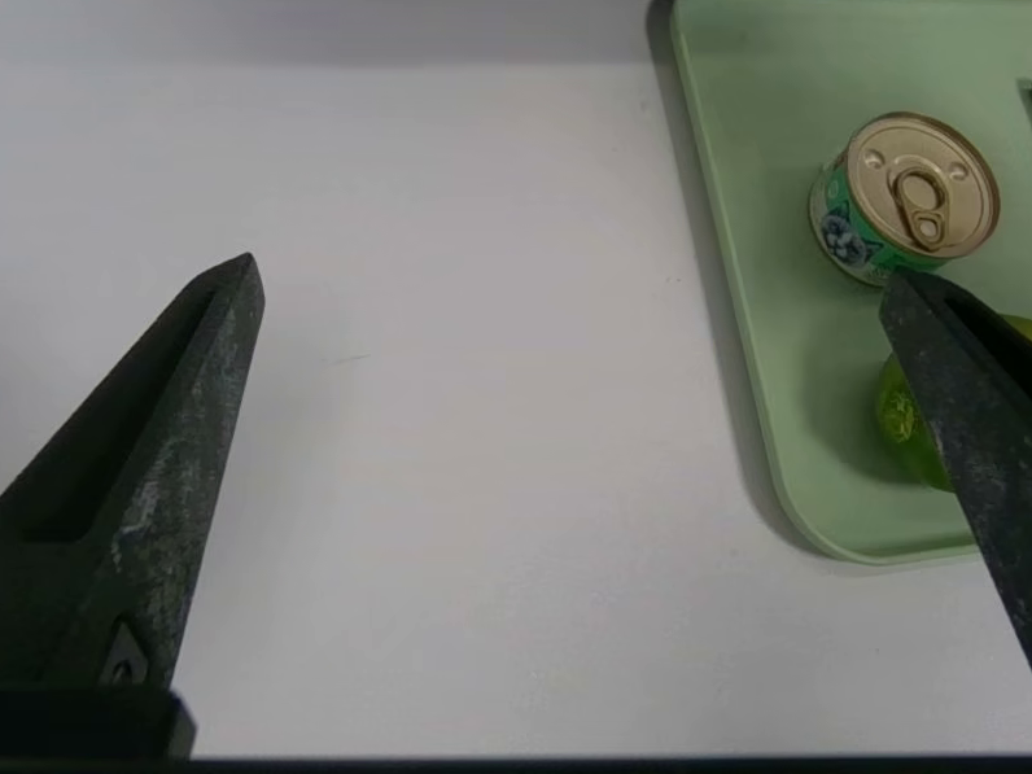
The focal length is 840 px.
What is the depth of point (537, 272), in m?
0.324
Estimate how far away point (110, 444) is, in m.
0.087
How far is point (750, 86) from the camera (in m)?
0.374
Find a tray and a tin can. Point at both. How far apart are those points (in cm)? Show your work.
Tray: at (813, 49), depth ≈ 39.0 cm
Tin can: at (905, 195), depth ≈ 32.3 cm
Difference in the image plane ≈ 7.8 cm
Depth difference = 39.0 - 32.3 = 6.7 cm
Total distance = √(difference in the image plane² + depth difference²) = √(7.8² + 6.7²) = 10.3 cm
